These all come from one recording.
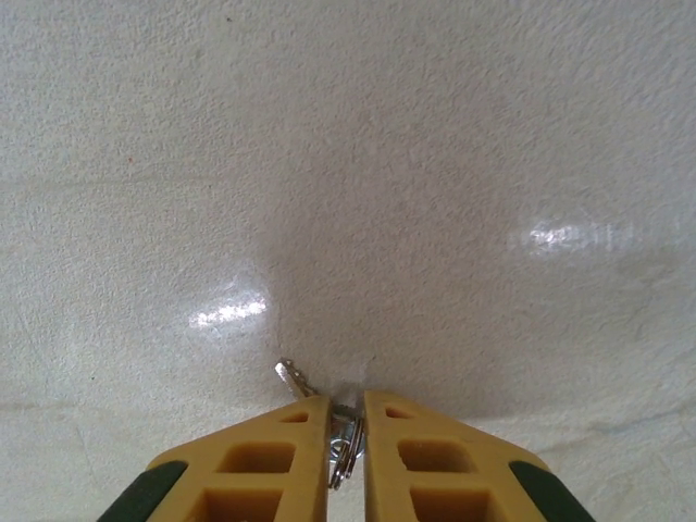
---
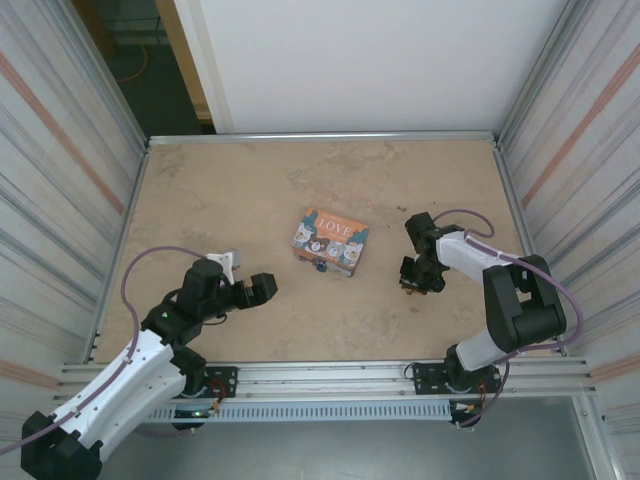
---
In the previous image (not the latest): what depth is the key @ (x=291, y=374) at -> 9.2 centimeters
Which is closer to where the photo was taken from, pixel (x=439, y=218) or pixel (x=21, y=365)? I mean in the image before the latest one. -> pixel (x=439, y=218)
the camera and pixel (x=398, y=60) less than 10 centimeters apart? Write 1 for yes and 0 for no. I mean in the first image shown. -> 1
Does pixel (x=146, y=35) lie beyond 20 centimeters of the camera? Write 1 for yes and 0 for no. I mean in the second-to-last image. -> 0
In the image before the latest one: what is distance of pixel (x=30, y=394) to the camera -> 10.5 centimeters
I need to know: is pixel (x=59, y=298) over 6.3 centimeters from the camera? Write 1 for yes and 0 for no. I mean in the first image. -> 1
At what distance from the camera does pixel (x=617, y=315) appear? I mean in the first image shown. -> 7.7 centimeters
